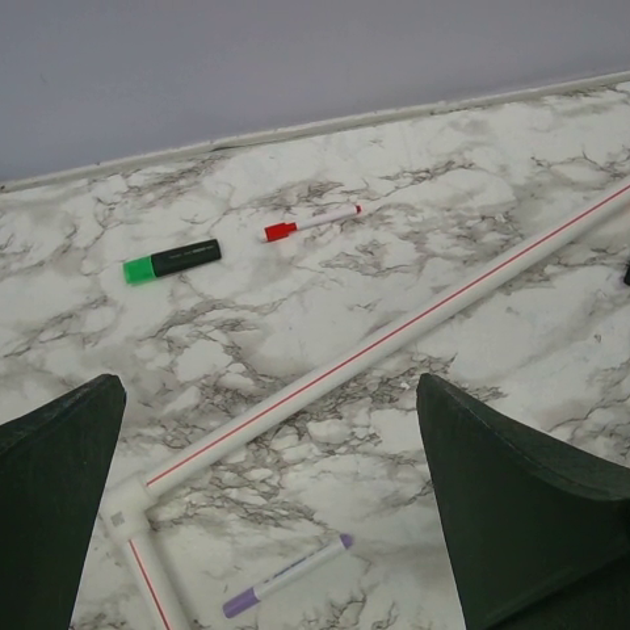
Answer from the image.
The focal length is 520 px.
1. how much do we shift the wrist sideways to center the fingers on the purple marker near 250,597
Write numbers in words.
left three centimetres
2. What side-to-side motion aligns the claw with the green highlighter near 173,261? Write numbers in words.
left twelve centimetres
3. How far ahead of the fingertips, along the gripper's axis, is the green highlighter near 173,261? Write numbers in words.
thirty-two centimetres
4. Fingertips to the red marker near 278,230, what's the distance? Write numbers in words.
forty-one centimetres
